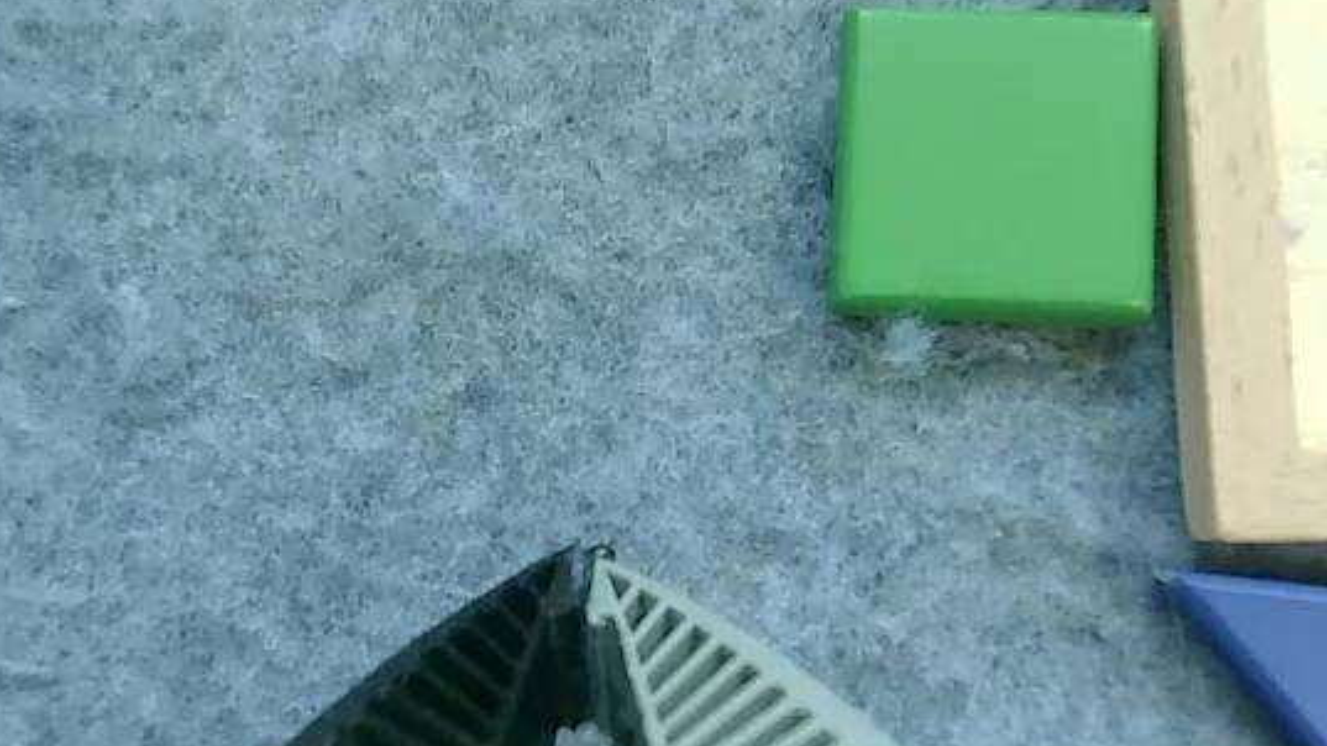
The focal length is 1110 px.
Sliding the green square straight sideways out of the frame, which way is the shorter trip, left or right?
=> Right.
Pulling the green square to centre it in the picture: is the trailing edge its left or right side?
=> Right.
